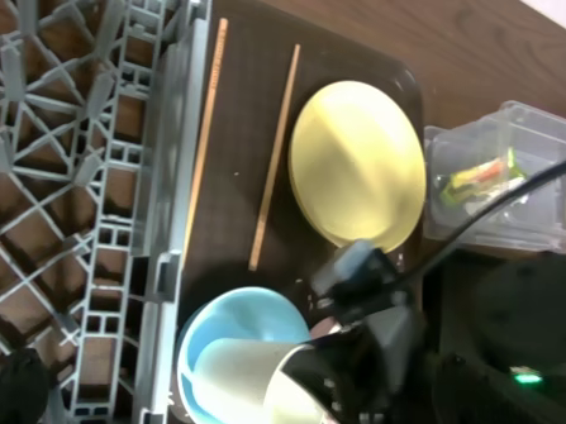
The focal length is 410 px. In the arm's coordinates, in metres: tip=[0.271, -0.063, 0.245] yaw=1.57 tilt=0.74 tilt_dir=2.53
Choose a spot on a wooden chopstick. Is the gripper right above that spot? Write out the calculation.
Wooden chopstick: pixel (293, 65)
Spot straight below the gripper: (86, 308)
Offset right in the picture ≈ 0.188 m
Offset up in the picture ≈ 0.242 m
Picture right, in the arm's axes = (cos(yaw), sin(yaw)) = (cos(1.57), sin(1.57)) = (0.001, 1.000)
Picture up, in the arm's axes = (-sin(yaw), cos(yaw)) = (-1.000, 0.001)
Move = offset right × picture right + offset up × picture up = 0.188 × (0.001, 1.000) + 0.242 × (-1.000, 0.001) = (-0.242, 0.188) m
New position = tip + move = (0.271, -0.063) + (-0.242, 0.188) = (0.029, 0.125) m
Distance to move = √((-0.242)² + 0.188²) = 0.306 m
Lined up (within 0.02 m)? 0.306 ≥ 0.02, so no
